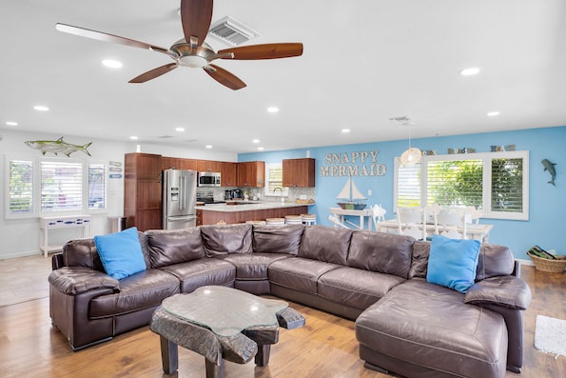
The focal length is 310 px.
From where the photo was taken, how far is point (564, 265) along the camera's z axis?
15.7ft

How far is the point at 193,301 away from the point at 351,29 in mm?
2331

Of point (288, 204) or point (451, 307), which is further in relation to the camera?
point (288, 204)

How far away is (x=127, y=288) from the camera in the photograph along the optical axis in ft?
9.38

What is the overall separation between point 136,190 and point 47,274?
2.77m

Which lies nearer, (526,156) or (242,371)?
(242,371)

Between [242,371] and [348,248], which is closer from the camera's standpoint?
[242,371]

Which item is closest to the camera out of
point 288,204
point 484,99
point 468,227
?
point 484,99

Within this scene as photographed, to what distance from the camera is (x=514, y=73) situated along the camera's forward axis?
2.79 metres

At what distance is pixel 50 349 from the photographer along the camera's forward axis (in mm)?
2625

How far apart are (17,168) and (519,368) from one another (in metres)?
8.27

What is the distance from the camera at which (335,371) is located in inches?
90.8

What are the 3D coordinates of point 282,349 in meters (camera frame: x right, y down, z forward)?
(-0.01, 1.38, 2.63)

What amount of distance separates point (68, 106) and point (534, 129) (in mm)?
7439

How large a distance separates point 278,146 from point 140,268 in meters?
5.51

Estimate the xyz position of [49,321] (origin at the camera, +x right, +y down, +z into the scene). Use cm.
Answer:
(-237, 134, 317)

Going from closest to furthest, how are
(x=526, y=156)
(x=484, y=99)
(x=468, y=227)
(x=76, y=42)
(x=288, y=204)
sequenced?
(x=76, y=42) → (x=484, y=99) → (x=468, y=227) → (x=526, y=156) → (x=288, y=204)

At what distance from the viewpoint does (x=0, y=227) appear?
19.7 ft

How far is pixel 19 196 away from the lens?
20.4 ft

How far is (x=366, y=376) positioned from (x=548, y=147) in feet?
17.7

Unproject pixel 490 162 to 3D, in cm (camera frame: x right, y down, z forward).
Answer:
(395, -51, 573)

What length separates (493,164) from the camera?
571 centimetres

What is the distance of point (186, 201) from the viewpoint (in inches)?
316
